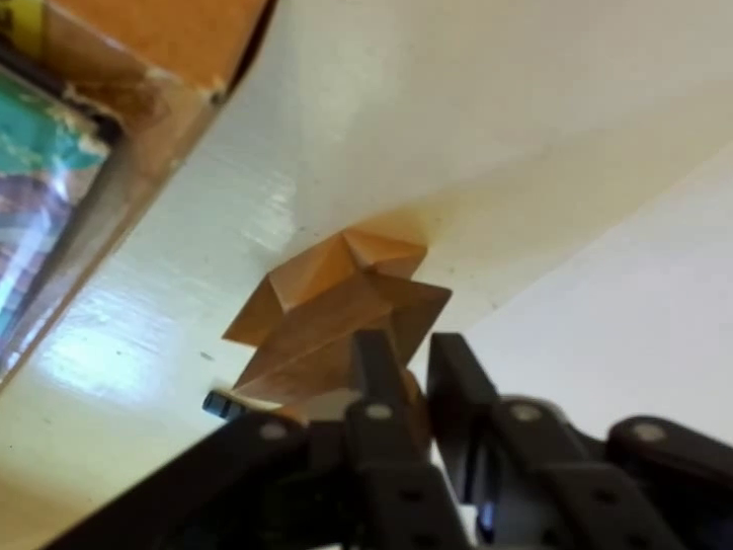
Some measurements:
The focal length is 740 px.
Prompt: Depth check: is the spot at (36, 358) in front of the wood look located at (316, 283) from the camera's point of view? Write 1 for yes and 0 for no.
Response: 0

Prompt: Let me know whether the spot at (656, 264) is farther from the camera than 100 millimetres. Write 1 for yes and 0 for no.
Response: 1

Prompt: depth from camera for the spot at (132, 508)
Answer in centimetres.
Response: 9.6 centimetres from the camera.

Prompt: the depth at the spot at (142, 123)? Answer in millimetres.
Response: That's 129 millimetres.

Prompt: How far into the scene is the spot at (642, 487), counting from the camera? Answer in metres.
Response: About 0.120 metres.

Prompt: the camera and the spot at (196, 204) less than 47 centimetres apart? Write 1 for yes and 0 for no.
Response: 1

